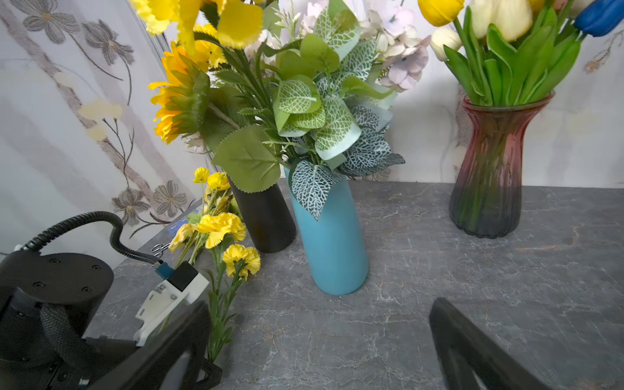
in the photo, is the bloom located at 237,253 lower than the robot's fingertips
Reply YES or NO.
NO
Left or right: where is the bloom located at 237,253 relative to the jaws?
left
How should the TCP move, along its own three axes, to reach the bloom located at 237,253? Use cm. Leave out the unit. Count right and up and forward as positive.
-15.0, -19.5, 25.3
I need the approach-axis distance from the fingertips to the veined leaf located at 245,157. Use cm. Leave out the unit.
15.8
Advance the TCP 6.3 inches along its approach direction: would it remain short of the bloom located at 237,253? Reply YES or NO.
YES
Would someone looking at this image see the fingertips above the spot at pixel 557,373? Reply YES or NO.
YES
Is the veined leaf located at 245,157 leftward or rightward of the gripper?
left
